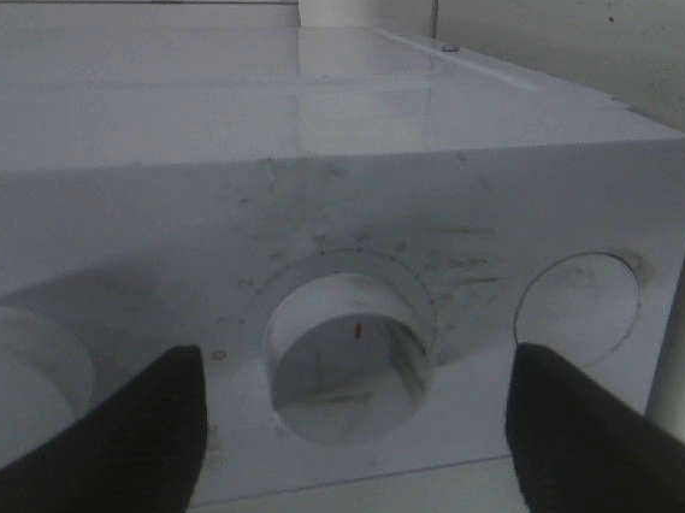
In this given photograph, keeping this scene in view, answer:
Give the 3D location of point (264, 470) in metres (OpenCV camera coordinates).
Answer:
(-0.020, 0.055, 0.159)

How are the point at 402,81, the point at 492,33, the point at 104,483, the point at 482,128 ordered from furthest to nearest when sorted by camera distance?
the point at 492,33 → the point at 402,81 → the point at 482,128 → the point at 104,483

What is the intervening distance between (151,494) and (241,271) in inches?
2.00

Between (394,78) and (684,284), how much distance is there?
0.385ft

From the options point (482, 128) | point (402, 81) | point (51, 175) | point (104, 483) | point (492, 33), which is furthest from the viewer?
point (492, 33)

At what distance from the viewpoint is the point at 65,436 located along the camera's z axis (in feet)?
0.279

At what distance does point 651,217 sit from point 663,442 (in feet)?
0.269

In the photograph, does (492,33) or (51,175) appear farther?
(492,33)

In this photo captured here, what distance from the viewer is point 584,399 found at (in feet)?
0.308

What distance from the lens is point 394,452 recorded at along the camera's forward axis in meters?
0.165

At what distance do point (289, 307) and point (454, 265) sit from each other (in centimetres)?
4.1

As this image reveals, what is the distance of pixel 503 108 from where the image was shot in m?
0.170

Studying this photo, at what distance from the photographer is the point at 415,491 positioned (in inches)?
6.88

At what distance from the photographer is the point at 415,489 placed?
0.174 metres

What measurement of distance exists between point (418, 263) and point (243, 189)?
4.4cm

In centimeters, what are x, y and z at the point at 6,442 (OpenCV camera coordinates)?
(-6.6, 3.6, 12.2)

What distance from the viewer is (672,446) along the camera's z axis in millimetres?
82

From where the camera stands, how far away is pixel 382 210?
133 mm

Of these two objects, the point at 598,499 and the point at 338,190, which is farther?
the point at 338,190

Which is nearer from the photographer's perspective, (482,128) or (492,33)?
(482,128)

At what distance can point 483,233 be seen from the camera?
14.1 cm

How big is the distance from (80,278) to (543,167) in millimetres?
104

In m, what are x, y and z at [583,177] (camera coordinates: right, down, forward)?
(0.057, -0.019, 0.140)
